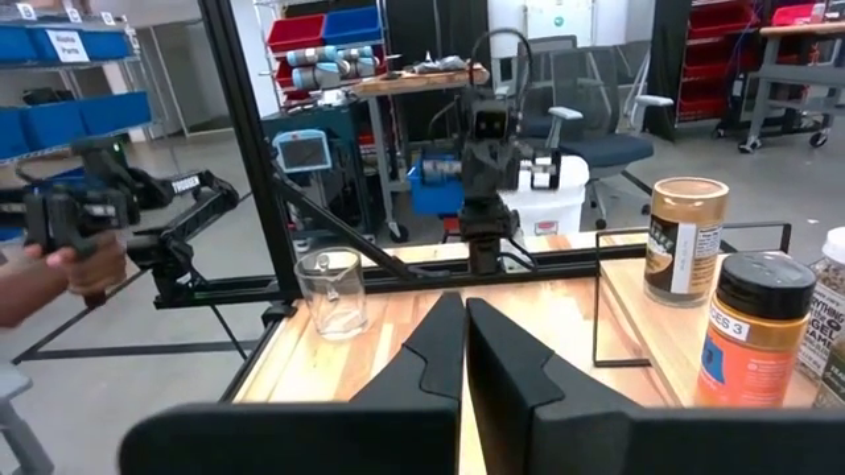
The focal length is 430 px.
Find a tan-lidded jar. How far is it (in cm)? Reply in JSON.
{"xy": [688, 198], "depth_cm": 36.6}
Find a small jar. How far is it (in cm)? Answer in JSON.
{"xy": [763, 289], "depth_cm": 23.5}
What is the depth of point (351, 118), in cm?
258.6
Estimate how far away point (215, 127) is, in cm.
487.7
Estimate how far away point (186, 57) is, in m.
4.561
